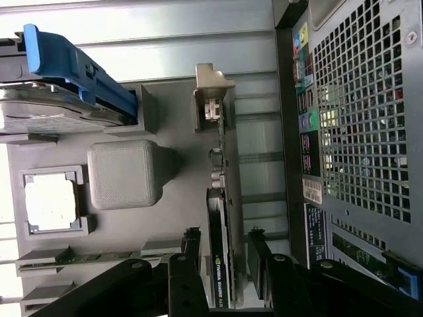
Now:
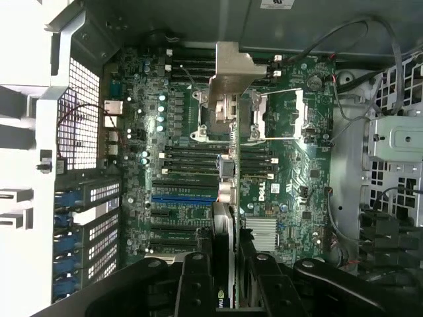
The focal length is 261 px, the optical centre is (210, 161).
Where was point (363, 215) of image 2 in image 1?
out of view
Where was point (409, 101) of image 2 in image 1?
out of view
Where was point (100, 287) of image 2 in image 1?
on the gripper
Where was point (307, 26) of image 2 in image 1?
out of view
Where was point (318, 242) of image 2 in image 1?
out of view
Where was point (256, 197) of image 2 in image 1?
out of view
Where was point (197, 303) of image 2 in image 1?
on the gripper
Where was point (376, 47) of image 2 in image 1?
out of view
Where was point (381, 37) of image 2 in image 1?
out of view
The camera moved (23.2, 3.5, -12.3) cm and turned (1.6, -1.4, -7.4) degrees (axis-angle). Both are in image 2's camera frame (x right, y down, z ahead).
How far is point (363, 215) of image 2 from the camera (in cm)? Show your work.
In image 1: out of view, so can't triangulate
Depth ~ 30.9 cm
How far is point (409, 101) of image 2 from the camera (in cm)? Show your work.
In image 1: out of view, so can't triangulate
Depth ~ 30.8 cm
